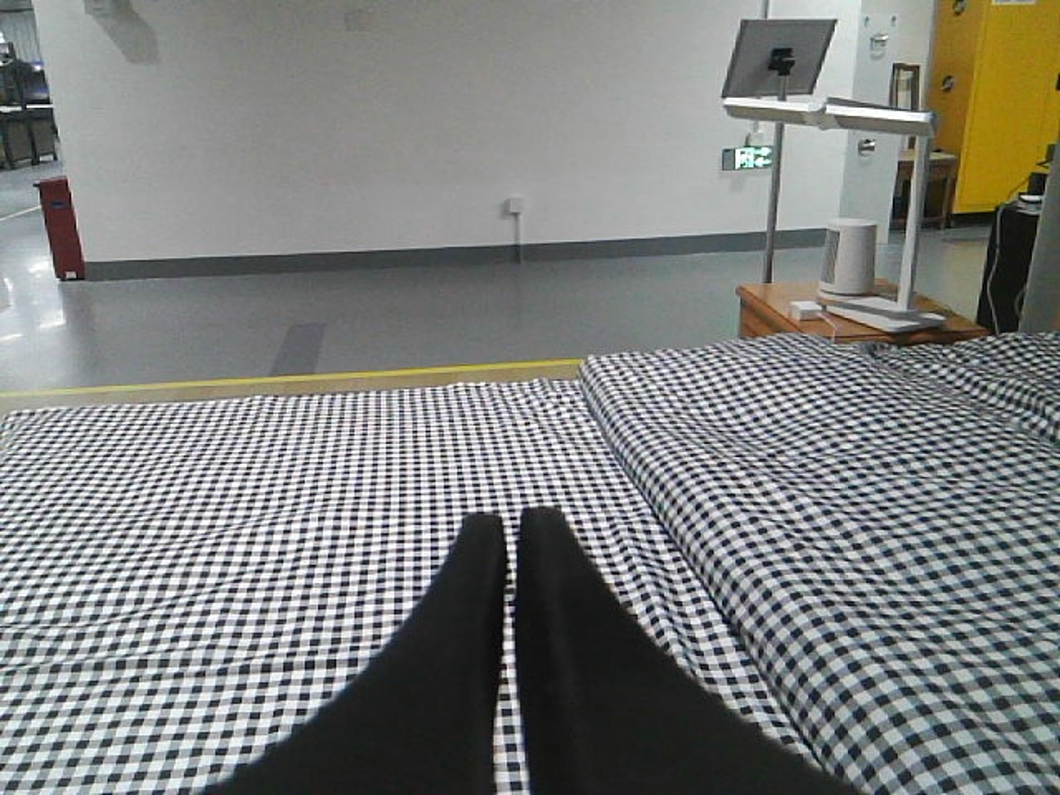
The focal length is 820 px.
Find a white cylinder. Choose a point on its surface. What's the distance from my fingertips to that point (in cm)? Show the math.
Where the fingertips would meet: at (515, 568), depth ≈ 12.0 cm
White cylinder: at (848, 274), depth ≈ 197.4 cm
Forward = object depth − fingertip depth = 197.4 − 12.0 = 185.4 cm
Right of the fingertips ≈ 80.1 cm
Down from the fingertips ≈ -24.7 cm
Distance = √(forward² + right² + down²) = √(185.4² + 80.1² + (-24.7)²) = 203.5 cm
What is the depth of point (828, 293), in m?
2.009
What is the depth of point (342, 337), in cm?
351.5
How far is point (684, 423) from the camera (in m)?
1.191
